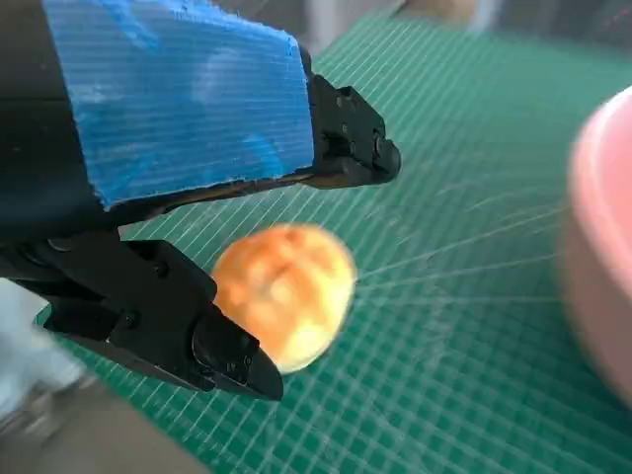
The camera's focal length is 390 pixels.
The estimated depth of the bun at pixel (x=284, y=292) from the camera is 18 cm.
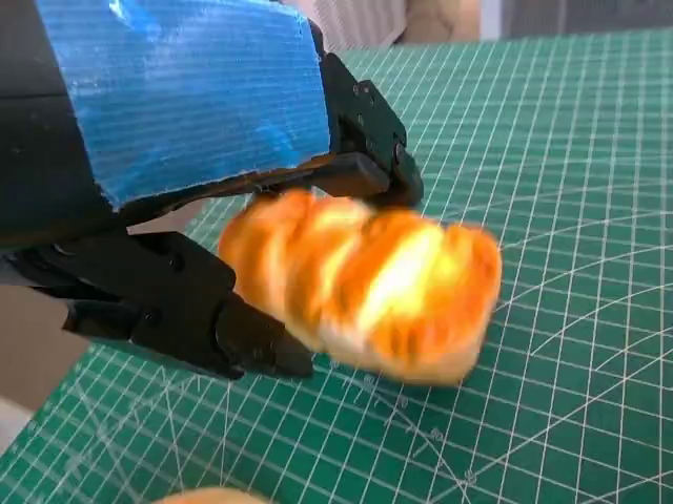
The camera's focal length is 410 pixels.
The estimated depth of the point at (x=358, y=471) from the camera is 13 cm.
